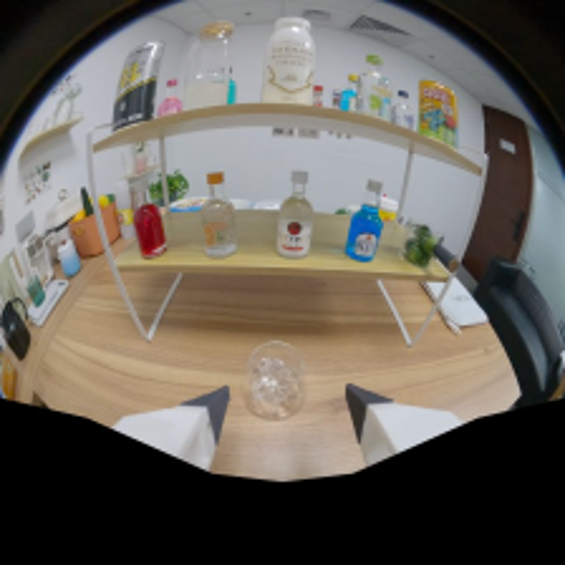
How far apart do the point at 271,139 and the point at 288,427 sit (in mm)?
2022

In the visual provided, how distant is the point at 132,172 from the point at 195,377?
1.460m

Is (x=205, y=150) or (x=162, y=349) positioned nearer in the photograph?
(x=162, y=349)

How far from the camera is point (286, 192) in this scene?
195.5cm

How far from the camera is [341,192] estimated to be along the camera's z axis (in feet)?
6.392

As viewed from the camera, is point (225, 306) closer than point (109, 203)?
Yes

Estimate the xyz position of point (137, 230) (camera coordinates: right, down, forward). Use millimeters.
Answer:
(-179, -66, 223)

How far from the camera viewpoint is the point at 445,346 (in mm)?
343

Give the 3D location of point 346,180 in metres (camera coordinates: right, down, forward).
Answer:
(0.610, -0.988, 1.872)

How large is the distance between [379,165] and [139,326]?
2226mm

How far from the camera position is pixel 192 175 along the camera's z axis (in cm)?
179.9

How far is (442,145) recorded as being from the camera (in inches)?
5.71

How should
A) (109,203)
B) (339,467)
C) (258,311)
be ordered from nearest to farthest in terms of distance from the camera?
1. (339,467)
2. (258,311)
3. (109,203)

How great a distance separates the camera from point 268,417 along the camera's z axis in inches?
9.49

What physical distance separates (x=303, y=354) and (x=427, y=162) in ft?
8.022

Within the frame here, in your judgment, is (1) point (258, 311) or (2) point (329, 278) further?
(2) point (329, 278)

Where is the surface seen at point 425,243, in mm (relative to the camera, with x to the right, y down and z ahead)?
(185, -53, 240)

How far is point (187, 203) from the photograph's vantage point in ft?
2.020

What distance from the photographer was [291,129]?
1.581m

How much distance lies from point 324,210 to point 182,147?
59.99 inches

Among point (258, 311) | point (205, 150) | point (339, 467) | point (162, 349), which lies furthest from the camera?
point (205, 150)

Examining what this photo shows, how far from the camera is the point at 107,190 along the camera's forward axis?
87.4 centimetres

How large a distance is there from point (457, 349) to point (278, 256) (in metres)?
0.414
